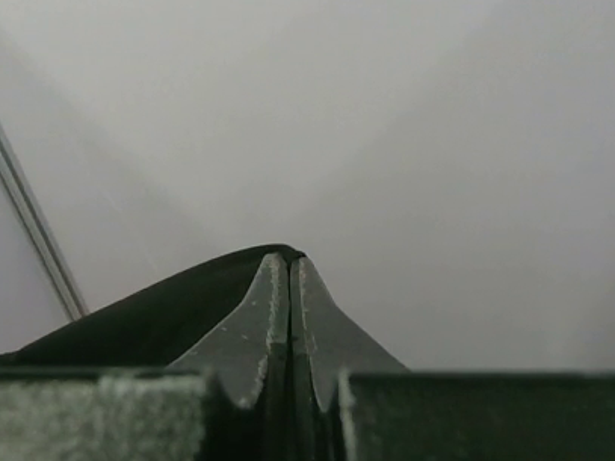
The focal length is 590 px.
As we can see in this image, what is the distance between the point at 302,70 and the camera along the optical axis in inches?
27.58

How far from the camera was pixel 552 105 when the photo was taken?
2.019ft

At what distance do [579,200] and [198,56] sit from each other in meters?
0.487

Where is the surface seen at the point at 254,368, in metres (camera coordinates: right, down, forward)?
(-0.007, 0.018, 0.081)

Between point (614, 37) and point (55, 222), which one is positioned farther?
point (55, 222)

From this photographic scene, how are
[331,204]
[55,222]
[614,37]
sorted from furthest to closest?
[55,222], [331,204], [614,37]

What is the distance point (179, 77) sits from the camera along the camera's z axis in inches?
30.35

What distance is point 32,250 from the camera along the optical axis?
104.1cm

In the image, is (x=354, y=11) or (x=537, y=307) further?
(x=537, y=307)

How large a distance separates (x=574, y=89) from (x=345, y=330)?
590 mm

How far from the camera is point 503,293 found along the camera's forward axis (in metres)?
0.756

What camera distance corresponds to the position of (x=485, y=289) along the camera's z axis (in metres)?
0.762

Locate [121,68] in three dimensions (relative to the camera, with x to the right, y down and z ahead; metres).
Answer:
(-0.256, -0.223, 0.797)

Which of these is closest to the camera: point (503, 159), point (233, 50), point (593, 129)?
point (593, 129)

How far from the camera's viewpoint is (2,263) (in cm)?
98.8

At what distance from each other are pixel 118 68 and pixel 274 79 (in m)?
0.236

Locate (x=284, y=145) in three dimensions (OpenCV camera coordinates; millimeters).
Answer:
(-30, -110, 763)

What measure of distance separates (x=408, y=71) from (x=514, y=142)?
0.461 feet

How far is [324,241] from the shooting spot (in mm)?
818

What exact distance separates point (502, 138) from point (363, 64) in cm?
17.6

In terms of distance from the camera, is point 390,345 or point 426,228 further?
point 390,345

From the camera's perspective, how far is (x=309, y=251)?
32.97 inches

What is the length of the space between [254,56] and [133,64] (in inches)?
7.35
